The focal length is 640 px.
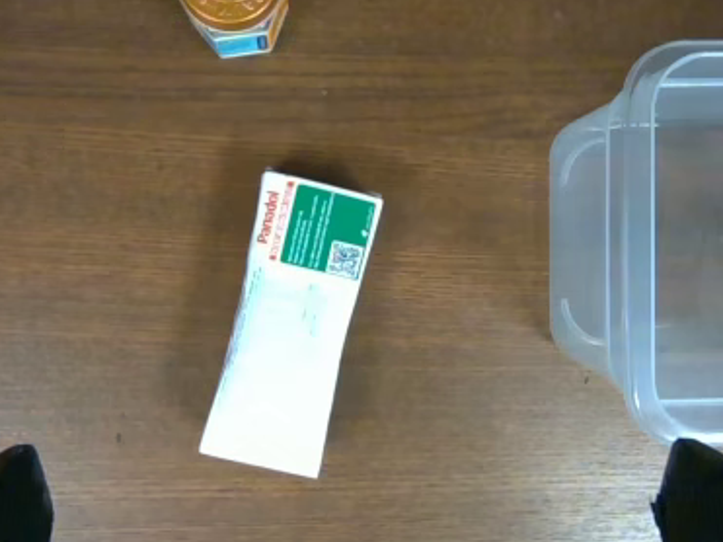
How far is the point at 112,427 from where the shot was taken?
28.8 centimetres

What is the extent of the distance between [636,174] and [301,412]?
164 mm

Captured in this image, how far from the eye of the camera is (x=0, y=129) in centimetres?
27.9

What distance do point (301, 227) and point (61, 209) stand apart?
11.2 centimetres

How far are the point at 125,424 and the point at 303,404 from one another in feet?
0.276

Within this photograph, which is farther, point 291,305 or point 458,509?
point 458,509

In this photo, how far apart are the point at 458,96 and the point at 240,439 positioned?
185 millimetres

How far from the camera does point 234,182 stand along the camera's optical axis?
288 mm

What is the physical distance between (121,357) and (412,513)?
15.3cm

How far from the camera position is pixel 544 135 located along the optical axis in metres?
0.299

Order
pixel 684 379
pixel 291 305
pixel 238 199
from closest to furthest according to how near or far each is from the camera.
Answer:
pixel 291 305 → pixel 238 199 → pixel 684 379

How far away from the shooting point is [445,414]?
0.301 meters

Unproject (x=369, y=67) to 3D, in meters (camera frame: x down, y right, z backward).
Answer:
(-0.094, 0.004, -0.291)

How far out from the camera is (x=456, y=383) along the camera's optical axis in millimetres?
301

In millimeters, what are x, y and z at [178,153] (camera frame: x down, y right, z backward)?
(-54, -83, -285)

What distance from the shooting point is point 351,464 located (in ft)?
0.979

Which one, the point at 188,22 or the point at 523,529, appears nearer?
the point at 188,22

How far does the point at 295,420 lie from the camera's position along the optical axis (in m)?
0.275

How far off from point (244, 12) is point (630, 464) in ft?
0.886

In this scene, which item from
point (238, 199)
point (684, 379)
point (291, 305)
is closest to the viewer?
point (291, 305)

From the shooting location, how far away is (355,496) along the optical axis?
0.299 meters

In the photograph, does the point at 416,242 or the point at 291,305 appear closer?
the point at 291,305

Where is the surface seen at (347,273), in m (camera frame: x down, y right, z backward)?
(0.001, -0.006, -0.263)
